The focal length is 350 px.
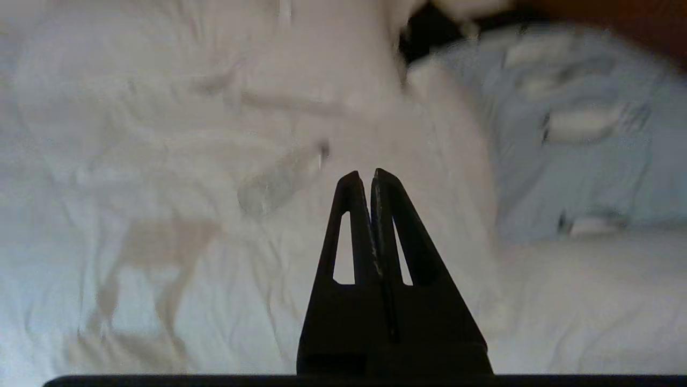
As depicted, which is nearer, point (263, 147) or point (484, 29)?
point (263, 147)

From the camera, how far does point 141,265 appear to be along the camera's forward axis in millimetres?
515

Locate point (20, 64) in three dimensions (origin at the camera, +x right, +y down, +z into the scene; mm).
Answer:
(-851, -341, 905)

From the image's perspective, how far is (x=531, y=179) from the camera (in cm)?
43.6

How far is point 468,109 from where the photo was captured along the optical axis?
0.711m

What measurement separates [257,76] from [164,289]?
1.727ft

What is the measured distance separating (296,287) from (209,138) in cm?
42.6

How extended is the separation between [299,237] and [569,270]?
0.380 meters

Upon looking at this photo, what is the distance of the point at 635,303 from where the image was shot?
1.322 feet

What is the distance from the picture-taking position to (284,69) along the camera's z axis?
2.689 ft

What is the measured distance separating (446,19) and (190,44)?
29.32 inches

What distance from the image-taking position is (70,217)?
1.896 ft

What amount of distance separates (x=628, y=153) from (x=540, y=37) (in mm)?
309

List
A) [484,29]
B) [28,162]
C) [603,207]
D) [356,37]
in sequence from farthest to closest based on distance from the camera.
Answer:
[484,29]
[356,37]
[28,162]
[603,207]

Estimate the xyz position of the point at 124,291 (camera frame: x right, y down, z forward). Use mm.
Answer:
(-314, 136, 490)

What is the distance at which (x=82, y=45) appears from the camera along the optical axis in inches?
34.99

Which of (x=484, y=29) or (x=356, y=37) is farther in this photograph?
(x=484, y=29)

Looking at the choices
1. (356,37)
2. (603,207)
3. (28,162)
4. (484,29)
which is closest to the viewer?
(603,207)

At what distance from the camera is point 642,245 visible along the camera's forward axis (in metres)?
0.421

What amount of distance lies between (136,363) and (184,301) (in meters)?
0.096

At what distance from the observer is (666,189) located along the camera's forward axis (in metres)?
0.403

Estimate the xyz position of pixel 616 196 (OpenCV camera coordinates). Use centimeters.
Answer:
(32.2, 0.2, 41.1)

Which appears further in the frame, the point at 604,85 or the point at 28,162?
the point at 28,162
